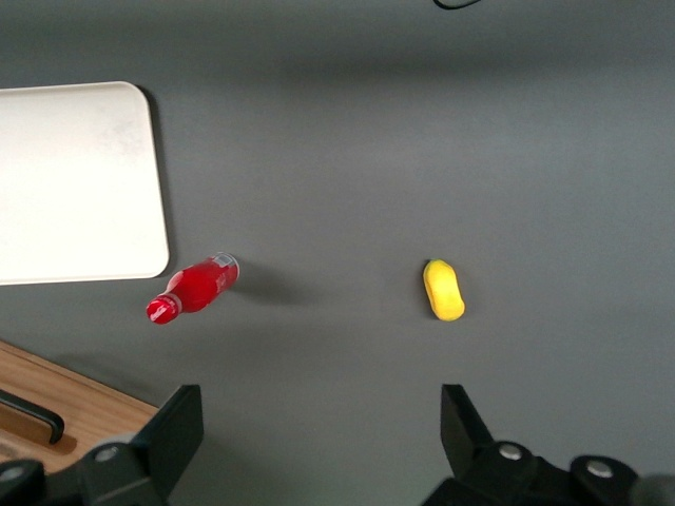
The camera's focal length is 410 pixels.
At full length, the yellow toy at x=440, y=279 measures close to 8.7cm.
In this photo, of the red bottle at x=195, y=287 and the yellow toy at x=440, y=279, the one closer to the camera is the red bottle.
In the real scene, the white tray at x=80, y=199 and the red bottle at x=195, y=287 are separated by 25.8cm, point to point.
